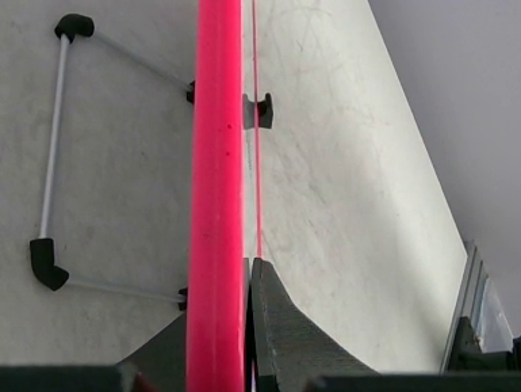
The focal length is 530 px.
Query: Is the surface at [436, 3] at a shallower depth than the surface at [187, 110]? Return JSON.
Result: {"estimate": false}
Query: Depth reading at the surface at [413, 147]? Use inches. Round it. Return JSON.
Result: {"estimate_in": 31}
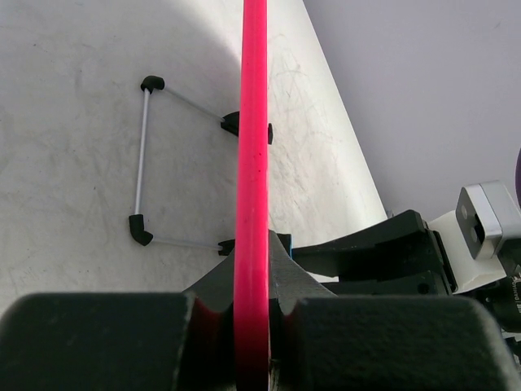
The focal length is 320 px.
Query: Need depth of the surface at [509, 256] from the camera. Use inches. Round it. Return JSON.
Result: {"estimate_in": 8}
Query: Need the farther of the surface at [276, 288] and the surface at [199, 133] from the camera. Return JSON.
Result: {"estimate": "surface at [199, 133]"}
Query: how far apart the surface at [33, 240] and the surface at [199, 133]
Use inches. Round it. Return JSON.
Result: {"estimate_in": 7}
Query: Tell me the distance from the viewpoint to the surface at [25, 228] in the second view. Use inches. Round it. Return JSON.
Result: {"estimate_in": 8}
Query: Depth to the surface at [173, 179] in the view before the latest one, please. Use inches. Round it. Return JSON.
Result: {"estimate_in": 14}
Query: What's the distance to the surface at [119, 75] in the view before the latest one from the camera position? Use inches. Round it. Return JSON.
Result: {"estimate_in": 13}
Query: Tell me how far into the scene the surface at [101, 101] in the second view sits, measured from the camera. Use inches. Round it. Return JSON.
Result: {"estimate_in": 10}
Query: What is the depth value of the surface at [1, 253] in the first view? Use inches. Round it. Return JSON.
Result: {"estimate_in": 9}
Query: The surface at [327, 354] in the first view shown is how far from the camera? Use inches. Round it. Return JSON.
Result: {"estimate_in": 3}
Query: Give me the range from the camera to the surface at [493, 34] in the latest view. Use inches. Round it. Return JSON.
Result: {"estimate_in": 26}
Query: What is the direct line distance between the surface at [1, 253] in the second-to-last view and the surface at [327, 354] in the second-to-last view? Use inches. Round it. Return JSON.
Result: {"estimate_in": 8}
